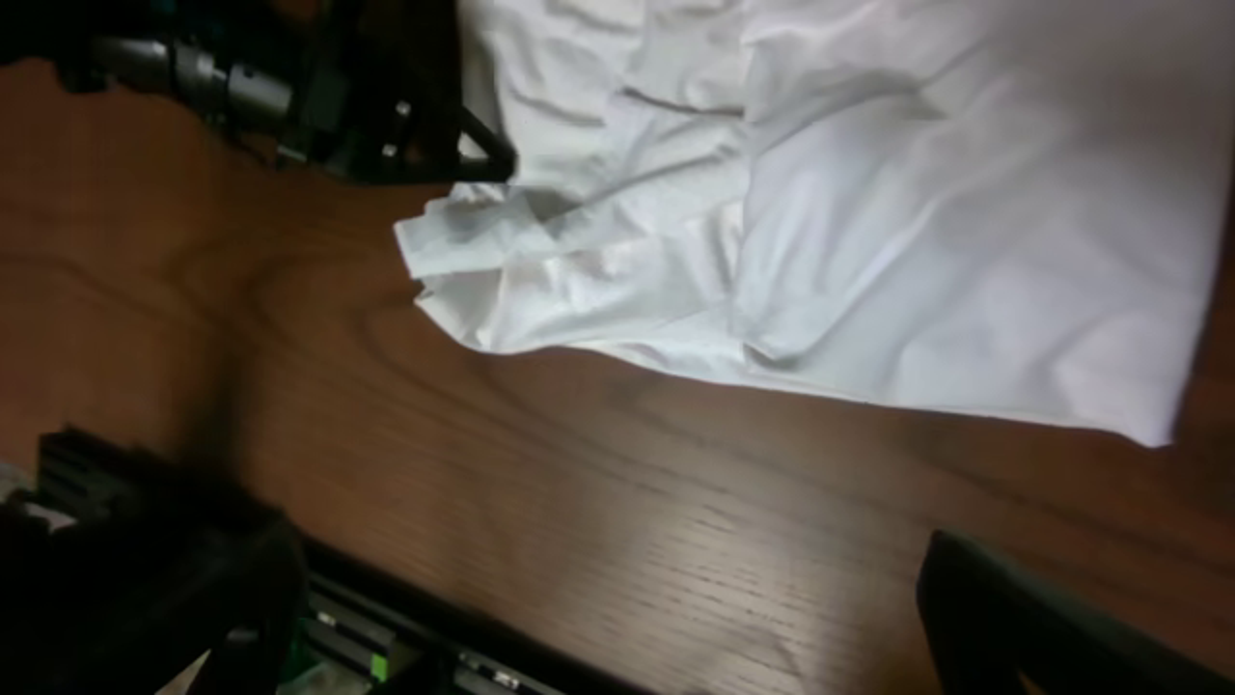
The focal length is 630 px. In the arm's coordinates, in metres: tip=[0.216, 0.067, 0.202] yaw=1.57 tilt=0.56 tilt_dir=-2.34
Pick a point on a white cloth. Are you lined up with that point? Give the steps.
White cloth: at (855, 199)
Where the gripper would land: (804, 401)
Error right in the picture: about 0.021 m
Error up in the picture: about 0.087 m
Picture right, in the arm's axes = (cos(yaw), sin(yaw)) = (cos(1.57), sin(1.57)) = (0.001, 1.000)
Picture up, in the arm's axes = (-sin(yaw), cos(yaw)) = (-1.000, 0.001)
Move = error right * picture right + error up * picture up = 0.021 * (0.001, 1.000) + 0.087 * (-1.000, 0.001) = (-0.087, 0.021) m
Goal = tip + move = (0.216, 0.067) + (-0.087, 0.021) = (0.129, 0.088) m
Length of the move = sqrt((-0.087)^2 + 0.021^2) = 0.089 m
Lined up (within 0.02 m)? 0.089 >= 0.02, so no
